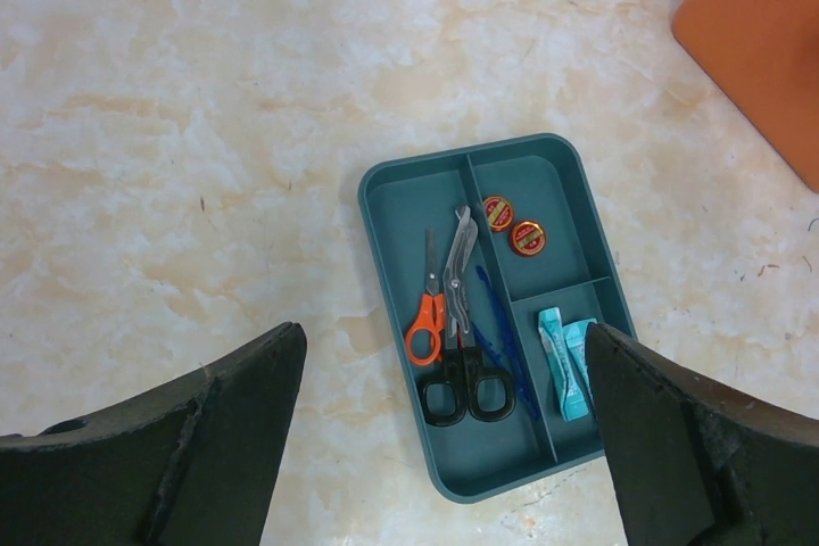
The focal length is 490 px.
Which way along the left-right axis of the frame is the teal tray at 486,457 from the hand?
right

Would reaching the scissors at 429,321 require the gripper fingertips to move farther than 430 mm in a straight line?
no

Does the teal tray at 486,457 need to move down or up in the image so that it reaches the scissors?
up

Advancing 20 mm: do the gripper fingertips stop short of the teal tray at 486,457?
yes

